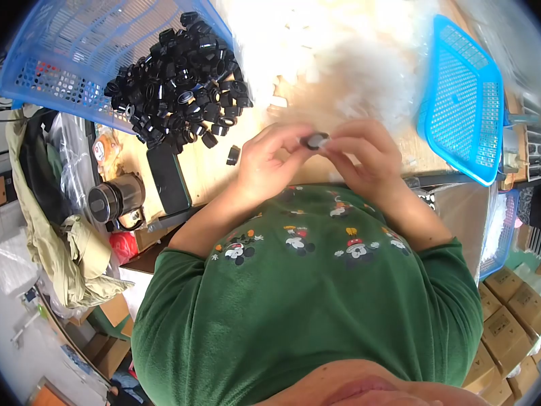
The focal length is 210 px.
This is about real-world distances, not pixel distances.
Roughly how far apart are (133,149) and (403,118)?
0.60 meters

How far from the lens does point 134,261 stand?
1.801 ft

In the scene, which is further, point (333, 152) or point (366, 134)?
point (333, 152)

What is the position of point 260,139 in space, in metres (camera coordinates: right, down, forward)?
(-0.012, -0.074, 0.233)

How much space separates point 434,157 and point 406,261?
1.093 feet

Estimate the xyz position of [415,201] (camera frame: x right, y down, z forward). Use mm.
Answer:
(206, -6, 244)

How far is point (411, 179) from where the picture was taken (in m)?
0.36

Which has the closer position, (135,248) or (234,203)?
(234,203)

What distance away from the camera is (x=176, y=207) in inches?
17.10

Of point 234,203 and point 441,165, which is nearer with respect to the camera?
point 234,203

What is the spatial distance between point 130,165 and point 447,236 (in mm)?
685

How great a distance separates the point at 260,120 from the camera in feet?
1.22

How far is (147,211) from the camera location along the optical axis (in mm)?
461

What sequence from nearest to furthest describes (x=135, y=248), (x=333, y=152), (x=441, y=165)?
(x=333, y=152)
(x=441, y=165)
(x=135, y=248)

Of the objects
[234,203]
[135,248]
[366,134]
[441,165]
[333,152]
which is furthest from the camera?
[135,248]

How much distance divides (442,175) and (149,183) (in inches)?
27.78

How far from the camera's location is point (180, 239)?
0.31m

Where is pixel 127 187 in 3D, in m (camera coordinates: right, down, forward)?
(-0.373, -0.046, 0.447)

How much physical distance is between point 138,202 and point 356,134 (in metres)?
0.48

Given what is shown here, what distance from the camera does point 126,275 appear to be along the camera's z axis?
757 mm

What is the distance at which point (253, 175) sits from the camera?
250 mm

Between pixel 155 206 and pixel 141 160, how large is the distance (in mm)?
119

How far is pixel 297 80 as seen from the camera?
1.149 ft
